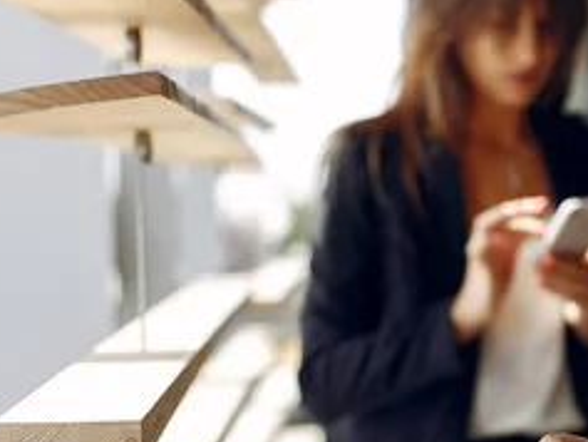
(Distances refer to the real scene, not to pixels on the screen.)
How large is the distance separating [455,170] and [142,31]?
0.72 meters

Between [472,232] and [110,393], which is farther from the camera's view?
[472,232]

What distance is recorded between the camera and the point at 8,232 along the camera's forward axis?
8.80 feet

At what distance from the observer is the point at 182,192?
5.34 meters

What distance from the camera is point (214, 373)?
9.41ft

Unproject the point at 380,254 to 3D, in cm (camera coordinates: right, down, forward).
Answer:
(12, 5, 213)

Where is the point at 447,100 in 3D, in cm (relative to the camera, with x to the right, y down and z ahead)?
(21, -17, 215)

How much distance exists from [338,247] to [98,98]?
104cm

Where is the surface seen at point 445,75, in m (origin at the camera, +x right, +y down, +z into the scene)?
(0.21, -0.20, 2.16)

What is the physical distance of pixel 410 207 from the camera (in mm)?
2096

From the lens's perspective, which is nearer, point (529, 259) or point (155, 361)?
point (155, 361)

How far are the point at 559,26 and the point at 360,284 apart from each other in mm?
454

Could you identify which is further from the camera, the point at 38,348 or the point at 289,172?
the point at 289,172

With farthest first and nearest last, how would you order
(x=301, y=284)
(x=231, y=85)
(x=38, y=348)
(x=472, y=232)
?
(x=231, y=85) → (x=301, y=284) → (x=38, y=348) → (x=472, y=232)

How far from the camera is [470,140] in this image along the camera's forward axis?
2216 mm

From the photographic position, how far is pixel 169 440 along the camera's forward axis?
1864 mm

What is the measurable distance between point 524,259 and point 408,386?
0.82 feet

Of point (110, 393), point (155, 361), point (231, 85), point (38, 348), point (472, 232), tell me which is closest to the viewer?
point (110, 393)

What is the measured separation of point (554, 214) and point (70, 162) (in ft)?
3.17

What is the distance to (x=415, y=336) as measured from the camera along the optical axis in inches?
80.6

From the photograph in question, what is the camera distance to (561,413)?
6.79 ft

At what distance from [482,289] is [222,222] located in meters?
3.58

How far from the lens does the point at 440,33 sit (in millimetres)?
2138
